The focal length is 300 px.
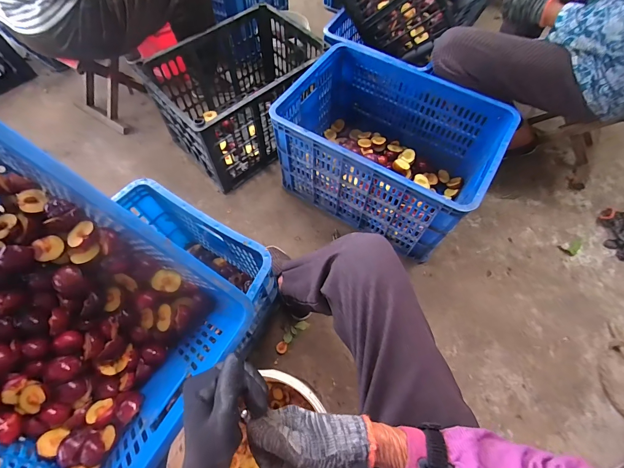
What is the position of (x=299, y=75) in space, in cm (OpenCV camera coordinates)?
(-3.4, -44.1, 84.0)

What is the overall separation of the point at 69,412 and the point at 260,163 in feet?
2.636

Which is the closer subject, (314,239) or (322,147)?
(322,147)

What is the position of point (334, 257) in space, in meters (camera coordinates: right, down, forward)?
(0.035, 0.036, 0.464)

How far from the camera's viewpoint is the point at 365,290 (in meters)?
0.416

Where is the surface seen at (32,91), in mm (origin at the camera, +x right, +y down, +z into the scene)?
(-1097, -559, 1187)

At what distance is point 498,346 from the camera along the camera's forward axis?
0.789m

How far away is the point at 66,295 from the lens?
19.79 inches

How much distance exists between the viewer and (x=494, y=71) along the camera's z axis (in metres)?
0.765

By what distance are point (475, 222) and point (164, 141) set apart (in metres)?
1.097

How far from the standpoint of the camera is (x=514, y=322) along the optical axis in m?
0.810

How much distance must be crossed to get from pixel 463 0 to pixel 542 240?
0.860 meters

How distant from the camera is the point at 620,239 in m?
0.877

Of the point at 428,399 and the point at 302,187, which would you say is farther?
the point at 302,187

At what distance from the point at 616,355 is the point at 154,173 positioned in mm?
1435

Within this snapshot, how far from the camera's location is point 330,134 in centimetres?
109.2

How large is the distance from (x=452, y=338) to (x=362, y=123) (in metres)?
0.754

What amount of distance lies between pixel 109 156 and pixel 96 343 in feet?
2.546

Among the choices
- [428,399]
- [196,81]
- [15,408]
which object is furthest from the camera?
[196,81]

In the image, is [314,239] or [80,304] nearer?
[80,304]

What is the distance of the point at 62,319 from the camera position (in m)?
0.506

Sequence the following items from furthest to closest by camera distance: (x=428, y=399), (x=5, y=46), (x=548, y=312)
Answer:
(x=5, y=46)
(x=548, y=312)
(x=428, y=399)

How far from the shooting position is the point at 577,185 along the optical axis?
1.004 m
